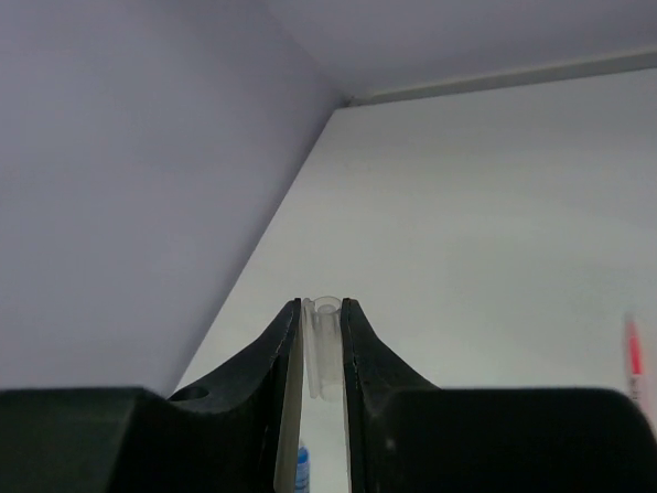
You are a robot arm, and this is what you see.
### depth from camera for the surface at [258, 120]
approx. 0.761 m

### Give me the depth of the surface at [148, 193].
approx. 0.669 m

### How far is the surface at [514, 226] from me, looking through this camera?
approx. 0.454 m

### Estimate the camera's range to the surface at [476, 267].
approx. 0.458 m

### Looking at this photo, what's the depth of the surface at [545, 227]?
approx. 0.430 m

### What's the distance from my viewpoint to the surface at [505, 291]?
approx. 0.423 m

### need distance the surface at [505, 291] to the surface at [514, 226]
approx. 0.075 m

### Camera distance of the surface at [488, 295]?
approx. 0.433 m

